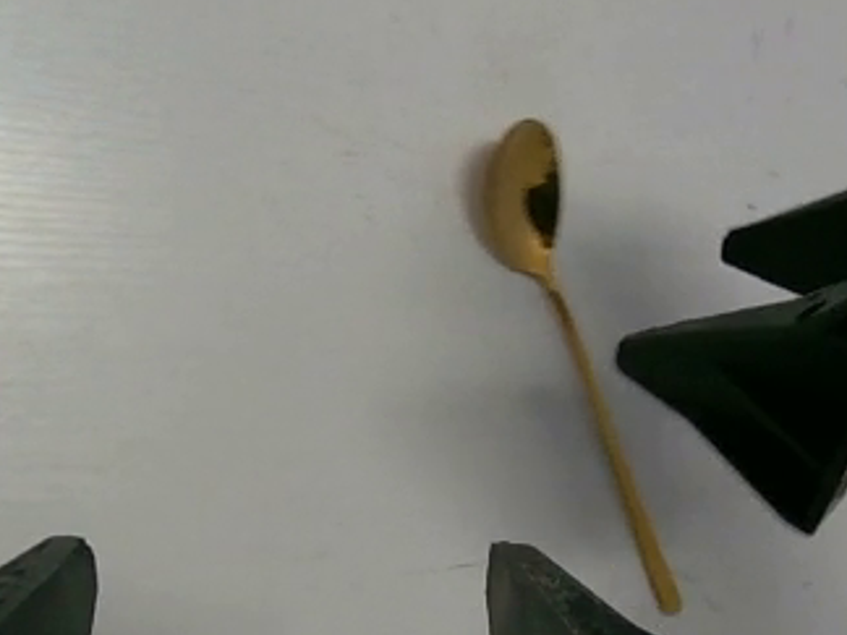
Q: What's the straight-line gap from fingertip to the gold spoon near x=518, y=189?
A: approximately 9.6 in
